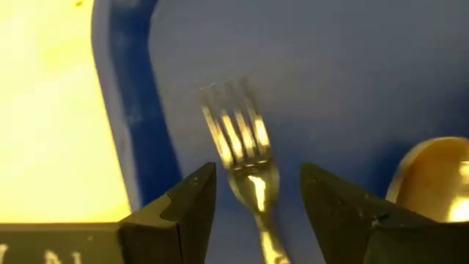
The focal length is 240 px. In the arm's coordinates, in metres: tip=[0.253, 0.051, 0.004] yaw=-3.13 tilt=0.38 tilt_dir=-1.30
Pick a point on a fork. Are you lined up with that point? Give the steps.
Fork: at (242, 157)
Spot straight below the gripper: (258, 171)
Error right in the picture ~ -0.009 m
Error up in the picture ~ 0.007 m
Picture right, in the arm's axes = (cos(yaw), sin(yaw)) = (cos(-3.13), sin(-3.13)) = (-1.000, -0.012)
Picture up, in the arm's axes = (-sin(yaw), cos(yaw)) = (0.012, -1.000)
Move = error right * picture right + error up * picture up = -0.009 * (-1.000, -0.012) + 0.007 * (0.012, -1.000) = (0.009, -0.007) m
Goal = tip + move = (0.253, 0.051) + (0.009, -0.007) = (0.262, 0.044) m
Distance to move = sqrt(0.009**2 + (-0.007)**2) = 0.011 m
Lined up (within 0.02 m)? 0.011 < 0.02, so yes
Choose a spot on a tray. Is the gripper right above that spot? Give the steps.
Tray: at (128, 110)
Spot straight below the gripper: (258, 171)
Error right in the picture ~ -0.067 m
Error up in the picture ~ 0.032 m
Picture right, in the arm's axes = (cos(yaw), sin(yaw)) = (cos(-3.13), sin(-3.13)) = (-1.000, -0.012)
Picture up, in the arm's axes = (-sin(yaw), cos(yaw)) = (0.012, -1.000)
Move = error right * picture right + error up * picture up = -0.067 * (-1.000, -0.012) + 0.032 * (0.012, -1.000) = (0.067, -0.031) m
Goal = tip + move = (0.253, 0.051) + (0.067, -0.031) = (0.320, 0.020) m
Distance to move = sqrt(0.067**2 + (-0.031)**2) = 0.074 m
Lined up (within 0.02 m)? 0.074 >= 0.02, so no
